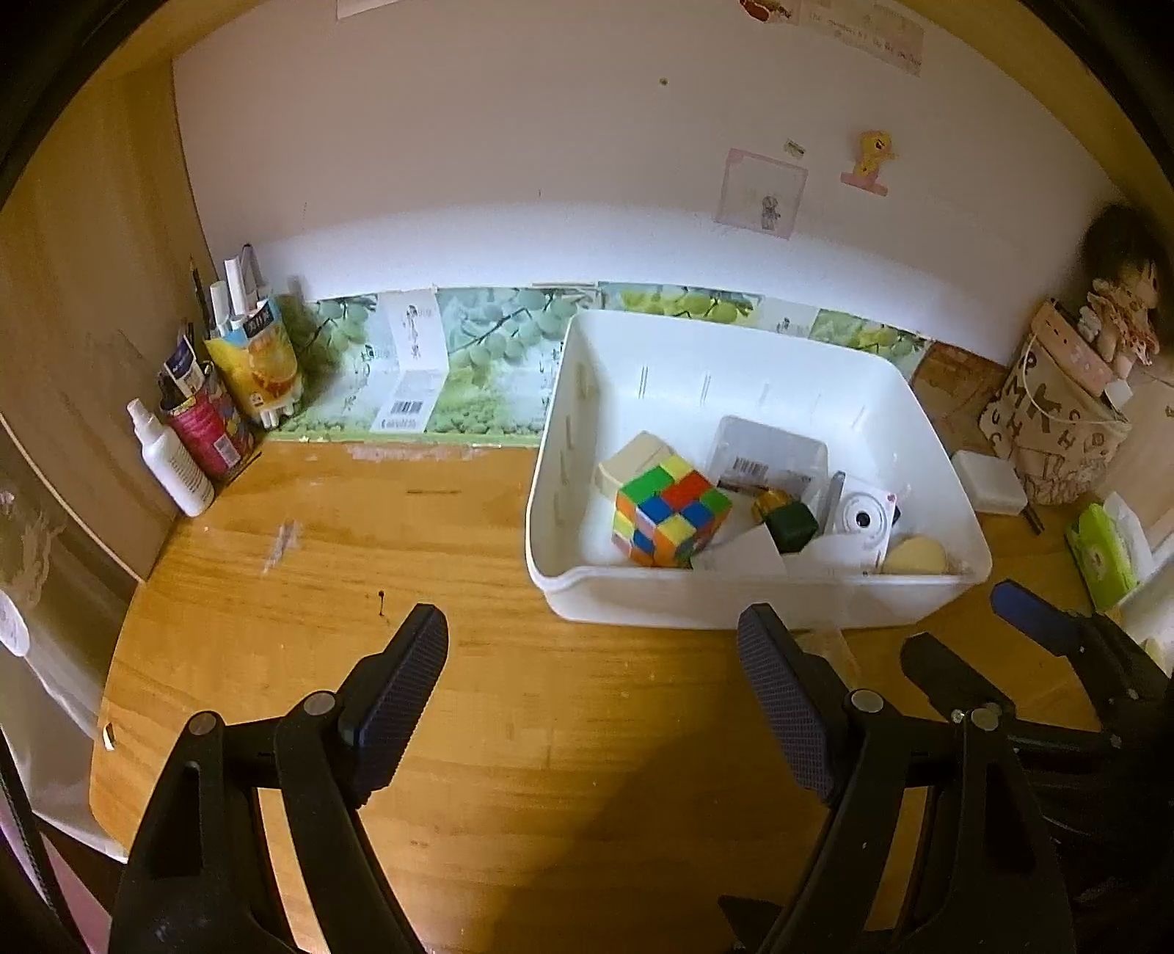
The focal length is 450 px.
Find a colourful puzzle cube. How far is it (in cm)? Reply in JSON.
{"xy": [670, 511], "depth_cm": 26.9}
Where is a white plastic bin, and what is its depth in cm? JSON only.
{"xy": [670, 379], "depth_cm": 39.9}
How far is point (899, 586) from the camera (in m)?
0.21
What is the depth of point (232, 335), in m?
0.29
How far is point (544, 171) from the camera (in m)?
0.29
